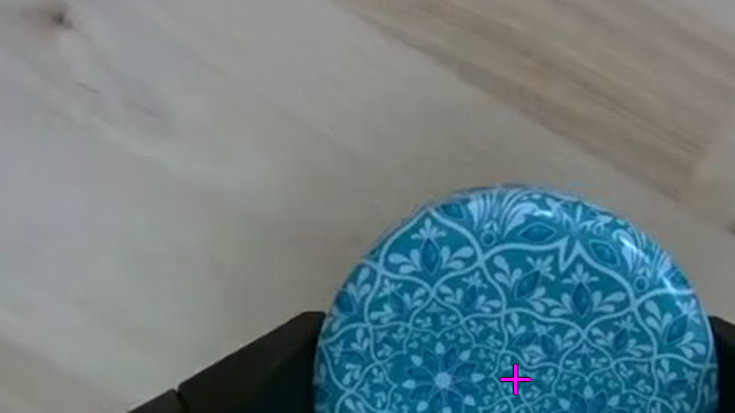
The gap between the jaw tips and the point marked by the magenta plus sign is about 0.020 m.
